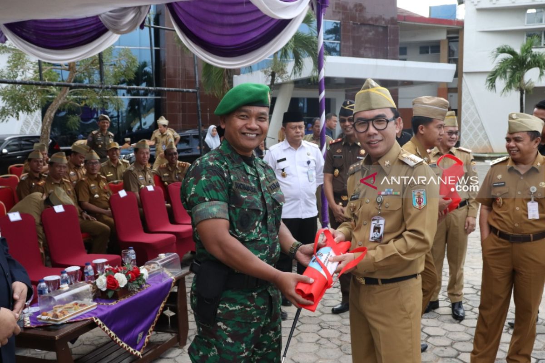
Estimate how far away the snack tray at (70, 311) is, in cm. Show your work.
Edges: (37, 318), (96, 304)
Actual span ≈ 39.3 cm
Span in the image = √((96 - 37)² + (318 - 304)²) = 61 px
Focal length ≈ 450 px
Distance = focal length · actual span / span in the image = 450 · 39.3 / 61 = 289.9 cm
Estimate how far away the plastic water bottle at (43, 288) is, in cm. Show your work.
Edges: (42, 279), (42, 295)
Actual span ≈ 11.0 cm
Span in the image = 295 - 279 = 16 px
Distance = focal length · actual span / span in the image = 450 · 11.0 / 16 = 309.4 cm
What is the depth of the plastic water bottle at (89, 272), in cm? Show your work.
Edges: (88, 262), (89, 282)
Actual span ≈ 15.2 cm
Span in the image = √((89 - 88)² + (282 - 262)²) = 20 px
Distance = focal length · actual span / span in the image = 450 · 15.2 / 20 = 342.0 cm
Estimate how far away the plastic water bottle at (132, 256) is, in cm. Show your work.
Edges: (131, 246), (134, 266)
Actual span ≈ 17.2 cm
Span in the image = √((134 - 131)² + (266 - 246)²) = 20 px
Distance = focal length · actual span / span in the image = 450 · 17.2 / 20 = 387.0 cm
